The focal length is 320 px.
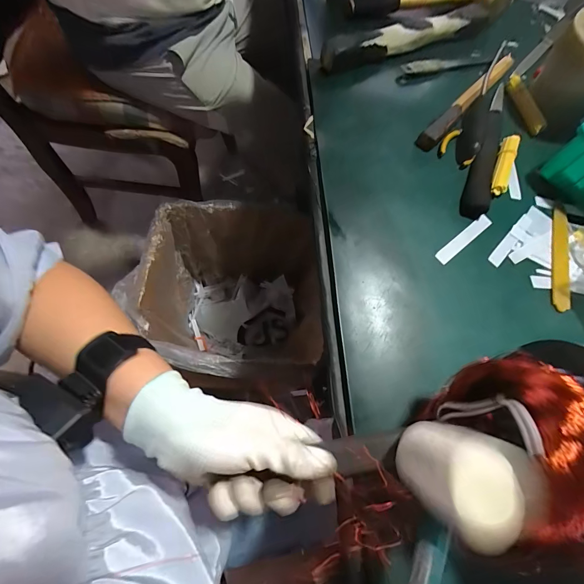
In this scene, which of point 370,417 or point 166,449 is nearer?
point 166,449

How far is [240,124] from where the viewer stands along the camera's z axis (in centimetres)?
79.2

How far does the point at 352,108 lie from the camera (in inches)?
17.79

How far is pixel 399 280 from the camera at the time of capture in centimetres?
35.4

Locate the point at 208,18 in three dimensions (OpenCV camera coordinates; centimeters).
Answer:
(-15.6, -50.9, 59.5)

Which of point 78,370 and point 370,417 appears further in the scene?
point 370,417

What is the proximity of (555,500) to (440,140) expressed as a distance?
0.404 metres

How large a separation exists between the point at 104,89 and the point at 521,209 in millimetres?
776

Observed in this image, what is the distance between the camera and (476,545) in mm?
172

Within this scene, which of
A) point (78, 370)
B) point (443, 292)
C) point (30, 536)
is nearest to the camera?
point (30, 536)

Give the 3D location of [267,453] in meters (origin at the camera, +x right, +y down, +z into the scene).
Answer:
(-0.017, 0.115, 0.228)

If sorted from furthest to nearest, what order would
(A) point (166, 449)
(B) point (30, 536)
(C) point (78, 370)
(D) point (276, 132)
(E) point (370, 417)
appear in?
(D) point (276, 132) → (E) point (370, 417) → (C) point (78, 370) → (A) point (166, 449) → (B) point (30, 536)

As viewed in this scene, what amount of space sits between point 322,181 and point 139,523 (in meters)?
0.384

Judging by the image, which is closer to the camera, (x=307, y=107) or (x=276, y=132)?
(x=307, y=107)

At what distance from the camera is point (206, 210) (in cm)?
70.4

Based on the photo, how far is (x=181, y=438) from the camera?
0.220 metres

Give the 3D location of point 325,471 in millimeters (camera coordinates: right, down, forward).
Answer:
(25, 134, 239)

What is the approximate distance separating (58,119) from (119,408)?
749 mm

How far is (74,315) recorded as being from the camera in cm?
26.7

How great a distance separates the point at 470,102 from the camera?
1.468 feet

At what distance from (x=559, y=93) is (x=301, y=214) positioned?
550 mm

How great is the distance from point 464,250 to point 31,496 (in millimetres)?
428

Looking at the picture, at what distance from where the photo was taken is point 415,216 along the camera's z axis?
0.391 m
